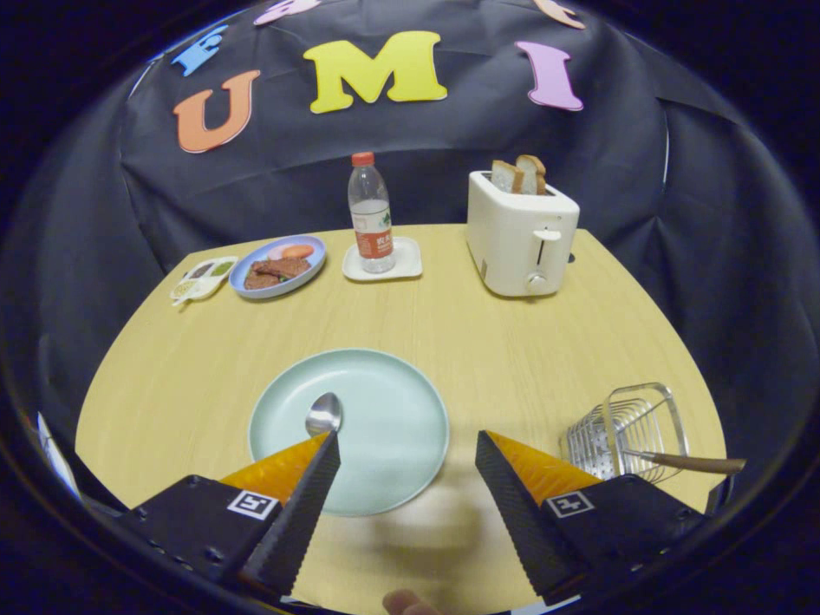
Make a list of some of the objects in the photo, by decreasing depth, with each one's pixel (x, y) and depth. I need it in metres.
1. white square dish: [406, 253]; 0.513 m
2. blue plate: [237, 276]; 0.471 m
3. brown meat steak: [289, 268]; 0.466 m
4. brown meat steak: [254, 280]; 0.457 m
5. plastic bottle: [367, 195]; 0.362 m
6. bread slice: [508, 178]; 0.342 m
7. white toaster: [519, 245]; 0.333 m
8. bread slice: [534, 171]; 0.326 m
9. metal spoon: [325, 415]; 0.265 m
10. light green plate: [393, 435]; 0.254 m

